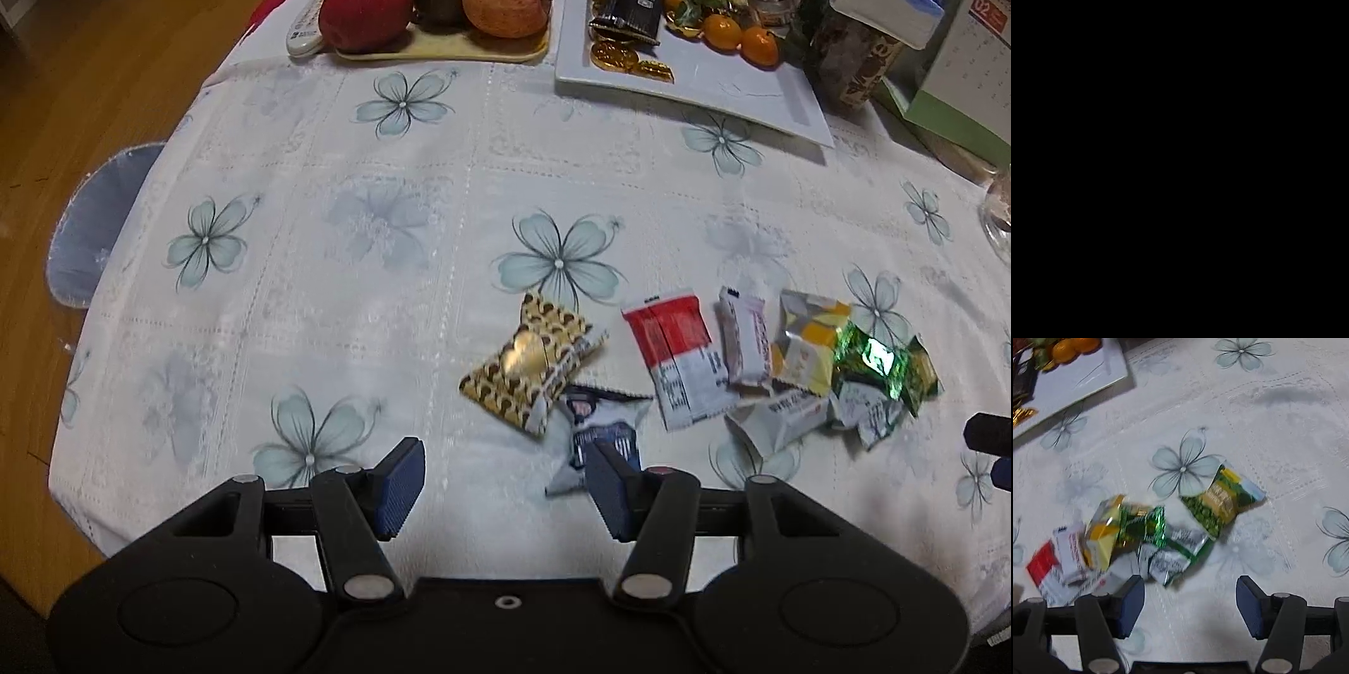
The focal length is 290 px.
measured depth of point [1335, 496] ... 24.8 centimetres
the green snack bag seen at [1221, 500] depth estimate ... 24.8 centimetres
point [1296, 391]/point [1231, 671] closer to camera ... point [1231, 671]
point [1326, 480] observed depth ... 25.5 centimetres
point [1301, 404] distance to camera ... 28.6 centimetres
